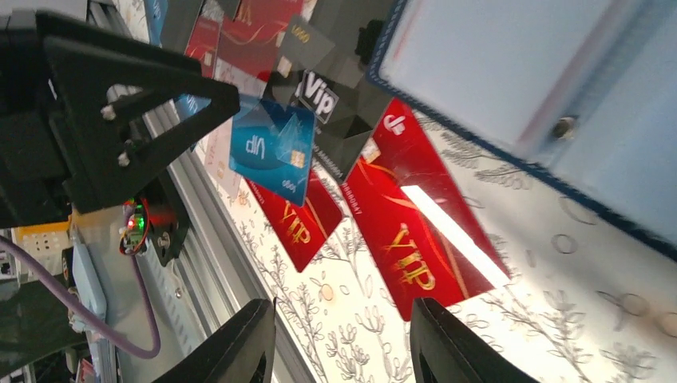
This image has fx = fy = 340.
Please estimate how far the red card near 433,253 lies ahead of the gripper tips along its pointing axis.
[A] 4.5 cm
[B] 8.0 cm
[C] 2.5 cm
[A] 4.5 cm

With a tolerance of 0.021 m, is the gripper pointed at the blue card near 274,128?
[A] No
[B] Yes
[A] No

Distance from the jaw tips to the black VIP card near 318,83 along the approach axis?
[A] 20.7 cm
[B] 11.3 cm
[B] 11.3 cm

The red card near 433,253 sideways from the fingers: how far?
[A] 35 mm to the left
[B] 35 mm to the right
[B] 35 mm to the right

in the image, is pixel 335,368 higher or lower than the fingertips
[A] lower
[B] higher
[A] lower

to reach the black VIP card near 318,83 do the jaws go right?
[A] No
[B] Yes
[A] No

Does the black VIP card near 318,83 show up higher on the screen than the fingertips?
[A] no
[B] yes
[B] yes

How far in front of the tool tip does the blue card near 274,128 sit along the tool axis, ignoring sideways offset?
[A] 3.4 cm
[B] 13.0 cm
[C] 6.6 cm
[B] 13.0 cm

